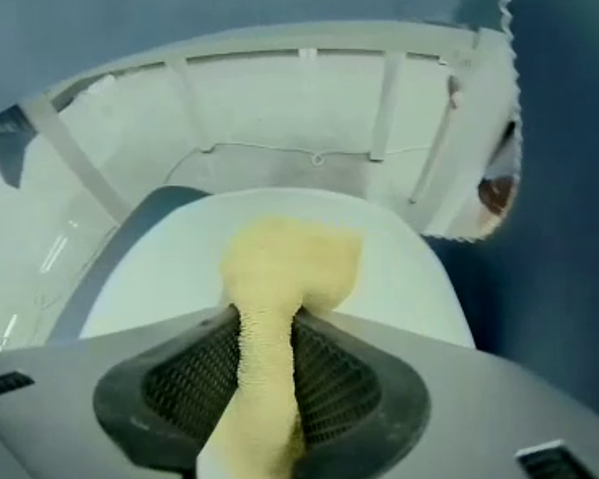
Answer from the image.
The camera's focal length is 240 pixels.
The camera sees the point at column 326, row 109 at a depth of 42 in.
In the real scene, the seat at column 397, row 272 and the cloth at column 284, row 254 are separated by 4 in, point to point.
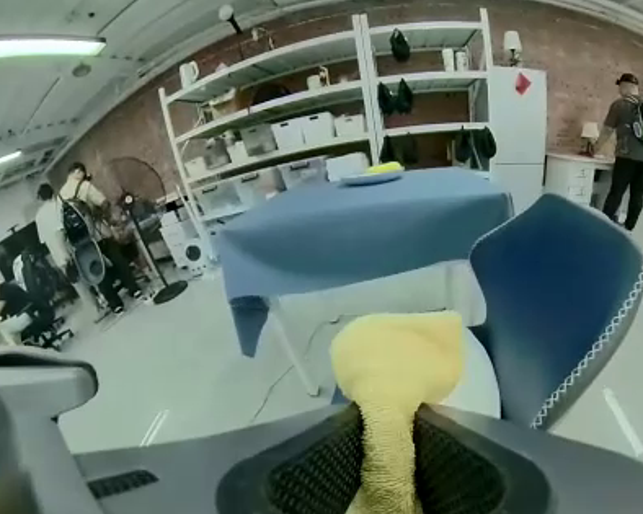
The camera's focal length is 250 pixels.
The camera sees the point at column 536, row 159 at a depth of 66 in.
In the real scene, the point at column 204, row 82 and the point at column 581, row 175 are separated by 152 in, point to point.
